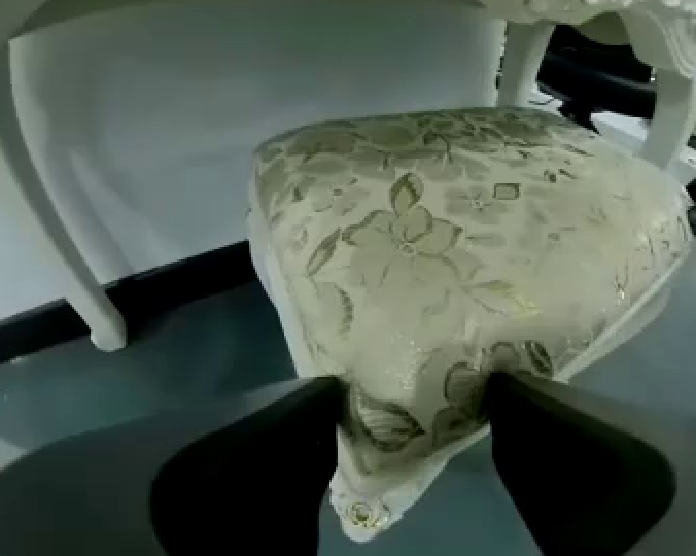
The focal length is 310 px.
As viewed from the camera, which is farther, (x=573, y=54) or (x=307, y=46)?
(x=573, y=54)

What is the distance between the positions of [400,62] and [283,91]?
0.229 m

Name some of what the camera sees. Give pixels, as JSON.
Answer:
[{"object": "stool", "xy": [466, 231]}]

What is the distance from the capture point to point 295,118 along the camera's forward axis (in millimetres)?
501

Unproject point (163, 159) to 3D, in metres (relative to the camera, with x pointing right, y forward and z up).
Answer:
(-0.302, 0.459, 0.177)

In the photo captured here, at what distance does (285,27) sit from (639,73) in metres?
0.802

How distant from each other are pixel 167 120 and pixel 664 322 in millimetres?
1098

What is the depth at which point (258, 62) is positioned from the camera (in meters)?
0.412

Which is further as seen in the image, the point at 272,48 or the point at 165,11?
the point at 272,48

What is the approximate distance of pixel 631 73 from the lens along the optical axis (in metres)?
0.450

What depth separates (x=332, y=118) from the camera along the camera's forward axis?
528 millimetres

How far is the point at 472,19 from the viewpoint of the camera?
46.4cm

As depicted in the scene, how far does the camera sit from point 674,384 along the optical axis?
433 millimetres

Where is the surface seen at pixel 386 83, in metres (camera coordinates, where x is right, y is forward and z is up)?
(0.060, 0.513, 0.364)

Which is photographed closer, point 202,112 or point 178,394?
point 202,112

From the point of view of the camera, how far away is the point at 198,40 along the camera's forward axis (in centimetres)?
35.6

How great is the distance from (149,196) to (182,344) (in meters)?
0.278

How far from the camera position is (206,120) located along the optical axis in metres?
0.446
